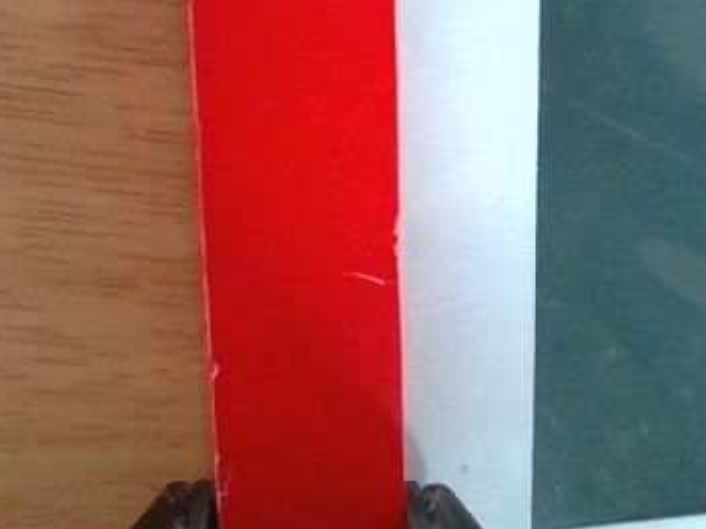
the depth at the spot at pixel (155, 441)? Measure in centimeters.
around 10 centimeters

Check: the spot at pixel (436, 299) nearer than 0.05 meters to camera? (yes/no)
no

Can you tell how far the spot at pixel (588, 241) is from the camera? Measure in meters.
around 0.10 meters

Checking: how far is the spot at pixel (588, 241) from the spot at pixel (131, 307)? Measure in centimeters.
around 6 centimeters

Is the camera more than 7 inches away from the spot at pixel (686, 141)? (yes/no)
no

